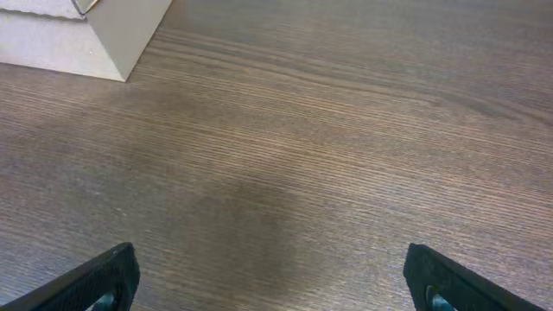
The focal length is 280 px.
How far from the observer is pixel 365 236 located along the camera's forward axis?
0.599 feet

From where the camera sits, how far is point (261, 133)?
21.8 centimetres

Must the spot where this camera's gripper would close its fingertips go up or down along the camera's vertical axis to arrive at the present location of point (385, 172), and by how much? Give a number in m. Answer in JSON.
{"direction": "up", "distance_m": 0.022}

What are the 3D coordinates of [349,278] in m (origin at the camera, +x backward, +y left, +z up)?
(-0.170, -0.046, -0.076)

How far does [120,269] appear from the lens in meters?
0.084

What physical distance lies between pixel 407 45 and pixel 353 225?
0.632 feet

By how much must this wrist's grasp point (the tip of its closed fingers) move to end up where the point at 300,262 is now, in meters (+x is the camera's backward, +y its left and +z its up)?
(-0.079, -0.017, -0.032)

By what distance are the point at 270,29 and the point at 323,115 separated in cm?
11.2

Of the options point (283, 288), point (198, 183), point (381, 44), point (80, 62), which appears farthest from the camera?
point (381, 44)

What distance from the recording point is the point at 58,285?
0.064 metres

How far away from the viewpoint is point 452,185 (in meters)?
0.202

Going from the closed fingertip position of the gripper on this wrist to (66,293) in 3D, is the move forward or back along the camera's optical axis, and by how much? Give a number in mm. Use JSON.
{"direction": "back", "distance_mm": 32}

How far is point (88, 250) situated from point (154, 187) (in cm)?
5.4

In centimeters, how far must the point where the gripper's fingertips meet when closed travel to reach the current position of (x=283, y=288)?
8.5

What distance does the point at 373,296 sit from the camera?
16.6 cm

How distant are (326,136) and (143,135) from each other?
14.0 cm

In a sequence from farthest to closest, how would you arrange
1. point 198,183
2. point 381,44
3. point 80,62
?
1. point 381,44
2. point 80,62
3. point 198,183

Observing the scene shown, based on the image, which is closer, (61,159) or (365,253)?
(365,253)

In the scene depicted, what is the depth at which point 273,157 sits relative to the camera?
20.8cm

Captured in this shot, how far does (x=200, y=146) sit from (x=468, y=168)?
7.95 inches

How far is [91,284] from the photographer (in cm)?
7.0

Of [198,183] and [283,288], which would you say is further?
[198,183]

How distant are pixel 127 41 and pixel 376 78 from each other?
0.706 ft

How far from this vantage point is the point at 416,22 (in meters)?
0.290

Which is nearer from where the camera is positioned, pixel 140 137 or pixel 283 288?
pixel 283 288

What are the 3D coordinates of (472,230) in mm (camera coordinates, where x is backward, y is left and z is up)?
(-186, -133, -51)

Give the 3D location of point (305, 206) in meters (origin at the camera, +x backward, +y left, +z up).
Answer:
(-0.191, -0.021, -0.036)
